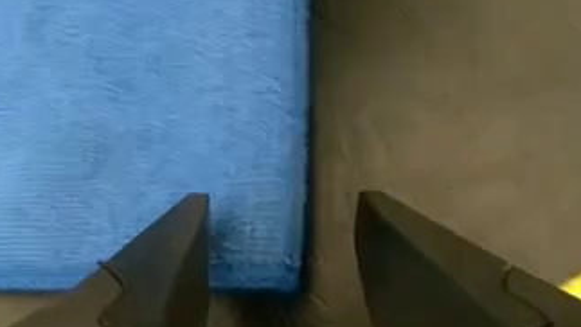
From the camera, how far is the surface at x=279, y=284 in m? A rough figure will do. 0.12 m.
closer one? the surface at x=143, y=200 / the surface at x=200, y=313 It's the surface at x=200, y=313.
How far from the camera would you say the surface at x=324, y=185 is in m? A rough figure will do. Roughly 0.12 m.
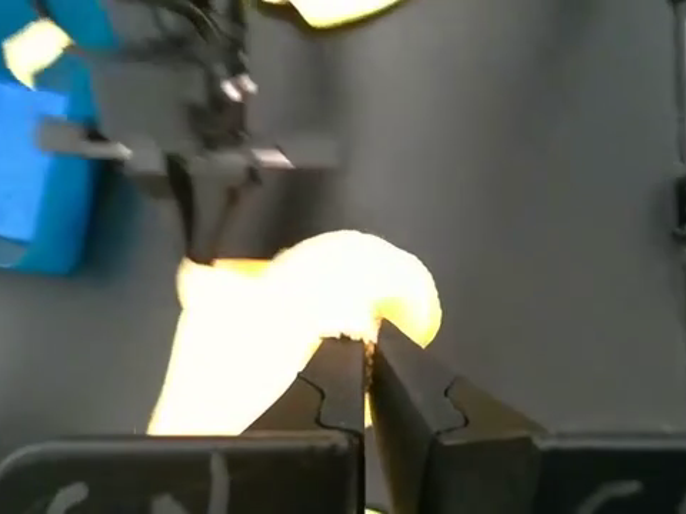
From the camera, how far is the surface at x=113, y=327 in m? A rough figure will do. 0.39 m.
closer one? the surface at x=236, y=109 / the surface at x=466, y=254 It's the surface at x=236, y=109.
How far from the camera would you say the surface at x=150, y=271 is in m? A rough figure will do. Roughly 0.40 m.
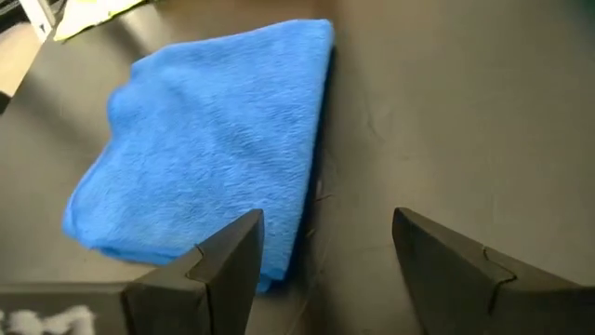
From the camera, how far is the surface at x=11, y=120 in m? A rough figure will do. 0.28 m.
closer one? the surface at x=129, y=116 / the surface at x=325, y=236 It's the surface at x=325, y=236.
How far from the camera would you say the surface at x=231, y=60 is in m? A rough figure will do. Roughly 0.18 m.
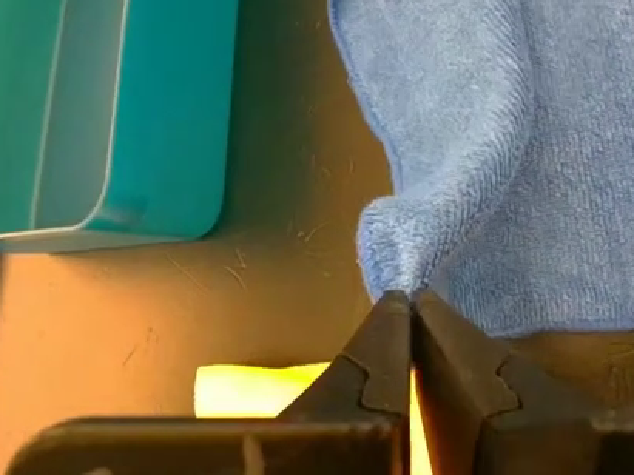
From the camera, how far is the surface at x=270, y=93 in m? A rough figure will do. 0.25 m.
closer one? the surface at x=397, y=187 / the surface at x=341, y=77 It's the surface at x=397, y=187.
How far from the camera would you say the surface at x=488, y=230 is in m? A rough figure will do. Roughly 0.16 m.
